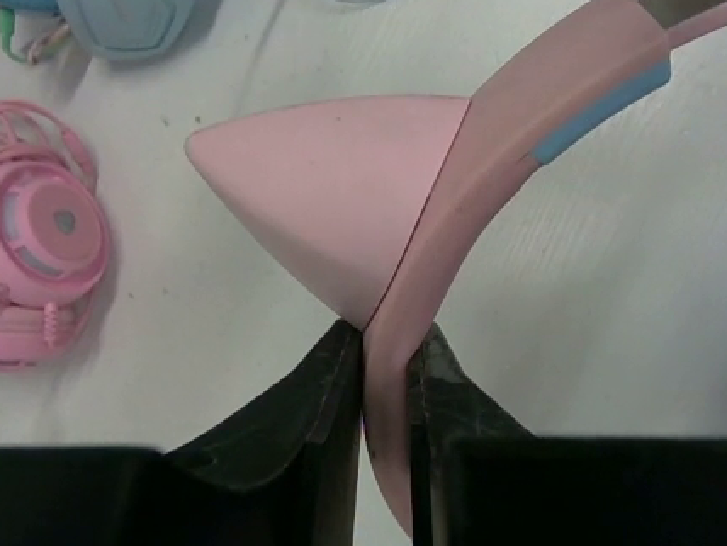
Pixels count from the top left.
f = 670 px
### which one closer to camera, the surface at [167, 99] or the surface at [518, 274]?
The surface at [518, 274]

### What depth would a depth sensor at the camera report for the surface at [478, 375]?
44 cm

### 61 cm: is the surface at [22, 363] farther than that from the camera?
No

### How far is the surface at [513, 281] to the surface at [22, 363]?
33 cm

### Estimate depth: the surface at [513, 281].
43 cm

